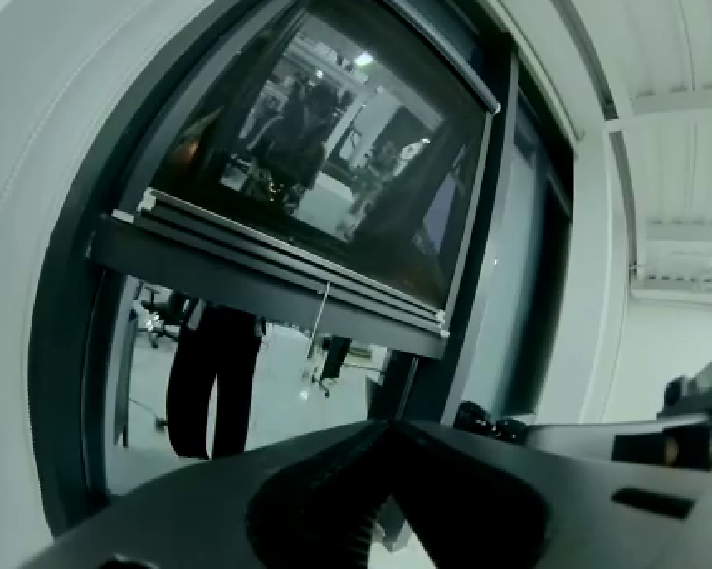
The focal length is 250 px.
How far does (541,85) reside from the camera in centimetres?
86.2

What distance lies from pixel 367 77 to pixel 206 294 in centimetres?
55.0

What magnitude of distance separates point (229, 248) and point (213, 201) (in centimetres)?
7.8

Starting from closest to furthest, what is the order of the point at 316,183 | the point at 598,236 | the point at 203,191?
1. the point at 203,191
2. the point at 316,183
3. the point at 598,236

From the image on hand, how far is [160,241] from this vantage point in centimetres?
31.3

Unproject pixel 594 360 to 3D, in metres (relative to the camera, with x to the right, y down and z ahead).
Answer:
(1.089, 0.351, 0.821)

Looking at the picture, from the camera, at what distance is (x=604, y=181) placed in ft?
3.105

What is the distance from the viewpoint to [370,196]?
49.8 centimetres

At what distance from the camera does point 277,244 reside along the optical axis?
0.401 meters

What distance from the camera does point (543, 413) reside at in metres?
0.925

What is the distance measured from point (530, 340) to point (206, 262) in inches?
64.73

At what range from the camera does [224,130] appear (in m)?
0.354

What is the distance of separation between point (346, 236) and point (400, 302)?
18.3 cm

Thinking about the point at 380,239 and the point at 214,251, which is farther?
the point at 380,239

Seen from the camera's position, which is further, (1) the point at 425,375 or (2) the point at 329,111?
(1) the point at 425,375

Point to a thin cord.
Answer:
(324, 302)

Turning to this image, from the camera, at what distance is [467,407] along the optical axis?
1.016m

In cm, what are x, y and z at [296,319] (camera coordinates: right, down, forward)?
(-10.1, 5.8, 41.8)
